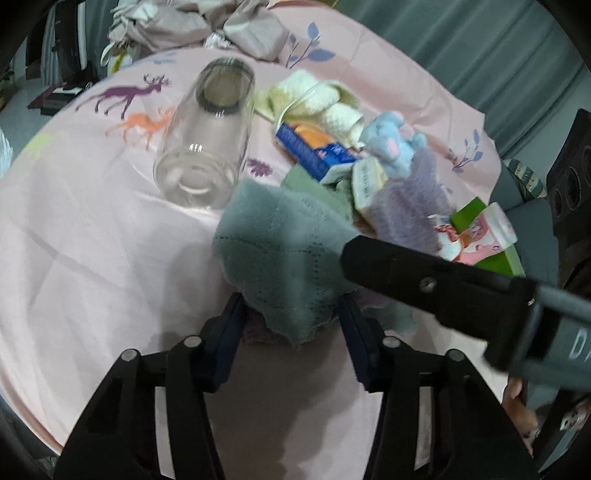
**Question:** Estimate the distance from the camera to pixel (x=112, y=211). No need to be exact.
**Answer:** around 110mm

**Question:** How far away does pixel (x=233, y=110) sit from the point where this was shot? No need to be exact.
**Answer:** around 206mm

**Question:** Give me the range from the camera to pixel (x=106, y=183). No need to be exact.
**Answer:** around 114mm

**Question:** From this vantage point, how far off is pixel (x=106, y=230)? No need to be exact.
**Answer:** around 103mm

**Question:** Guess how far pixel (x=280, y=413) is from the lens. No need to be exact.
**Answer:** around 98mm

**Question:** Pixel (x=455, y=346) — depth? No need to be exact.
**Answer:** around 185mm

